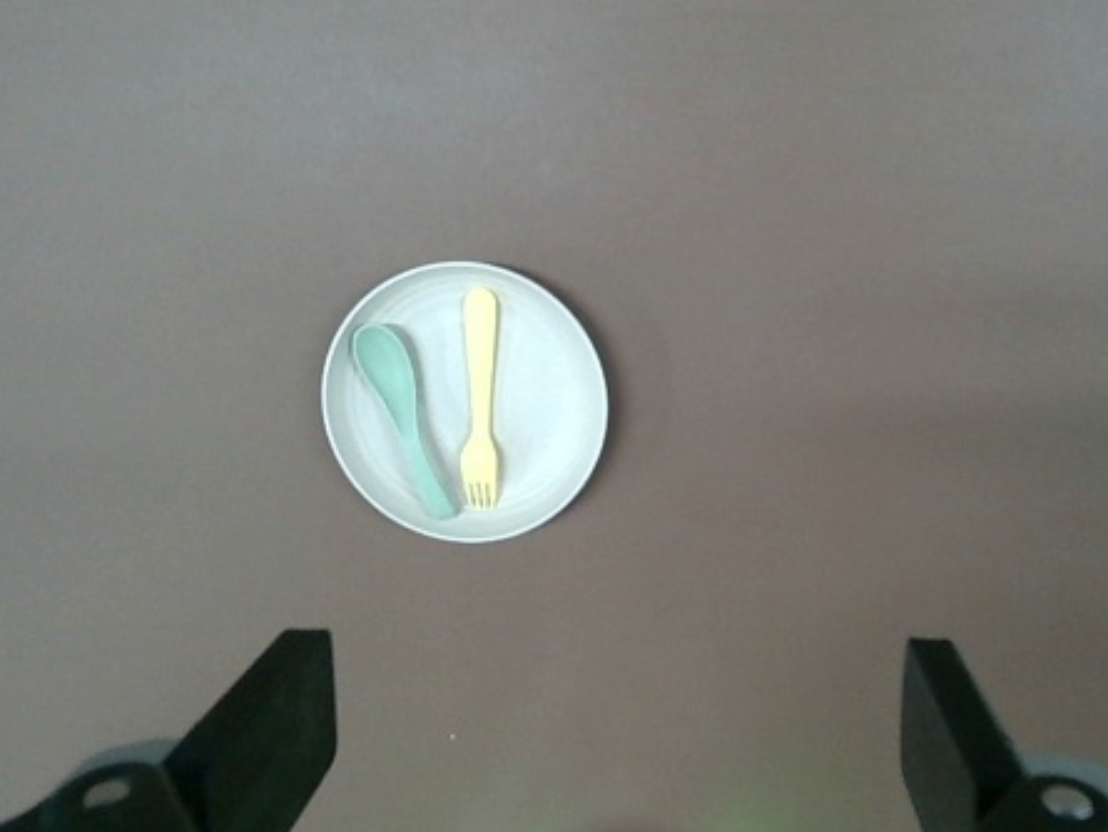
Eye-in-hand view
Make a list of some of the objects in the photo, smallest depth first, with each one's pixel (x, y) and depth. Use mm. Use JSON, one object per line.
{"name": "teal spoon", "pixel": [382, 357], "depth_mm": 674}
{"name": "white plate", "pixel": [551, 397], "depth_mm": 681}
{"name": "yellow fork", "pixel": [479, 457], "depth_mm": 685}

